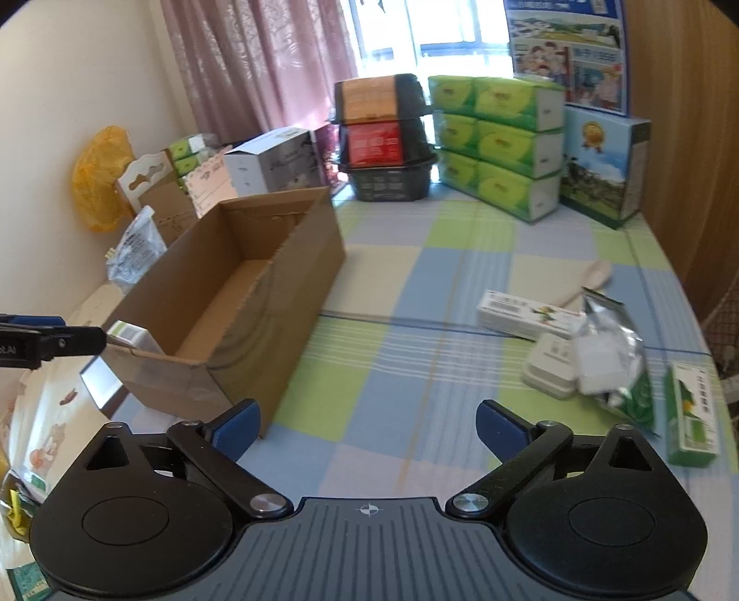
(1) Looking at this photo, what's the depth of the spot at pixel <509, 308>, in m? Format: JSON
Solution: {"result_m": 0.380}
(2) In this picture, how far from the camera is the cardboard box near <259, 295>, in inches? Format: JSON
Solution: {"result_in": 12.8}
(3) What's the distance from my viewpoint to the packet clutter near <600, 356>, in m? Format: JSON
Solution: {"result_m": 0.289}
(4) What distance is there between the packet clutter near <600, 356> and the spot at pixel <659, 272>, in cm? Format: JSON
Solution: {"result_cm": 28.0}
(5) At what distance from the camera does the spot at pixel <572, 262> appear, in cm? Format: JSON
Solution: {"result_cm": 45.5}
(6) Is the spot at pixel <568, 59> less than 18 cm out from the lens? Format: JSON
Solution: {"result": false}
